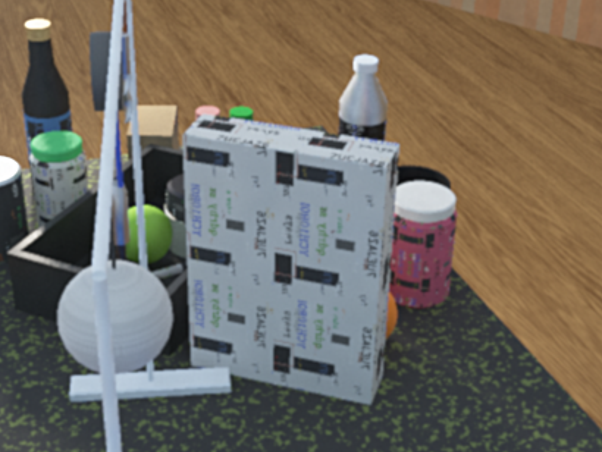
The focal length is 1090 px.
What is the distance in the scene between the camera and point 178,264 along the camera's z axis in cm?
128.2

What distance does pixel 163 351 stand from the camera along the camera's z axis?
115.2 centimetres

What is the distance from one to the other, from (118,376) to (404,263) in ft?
1.103

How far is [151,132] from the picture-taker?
1424 mm

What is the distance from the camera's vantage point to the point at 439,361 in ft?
3.791

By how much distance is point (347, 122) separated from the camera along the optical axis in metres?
1.396

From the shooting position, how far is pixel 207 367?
1133 millimetres

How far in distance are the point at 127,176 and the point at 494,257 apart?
138.4 centimetres

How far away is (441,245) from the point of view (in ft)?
3.919

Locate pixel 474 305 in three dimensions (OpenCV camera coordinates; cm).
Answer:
(20.0, 9.2, 124.7)

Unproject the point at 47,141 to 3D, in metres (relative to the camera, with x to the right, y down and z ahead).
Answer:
(-0.300, -0.100, 1.287)

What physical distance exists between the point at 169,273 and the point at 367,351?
1.027 feet

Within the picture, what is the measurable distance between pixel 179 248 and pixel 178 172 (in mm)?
138

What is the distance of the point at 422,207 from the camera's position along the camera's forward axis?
1.178 meters
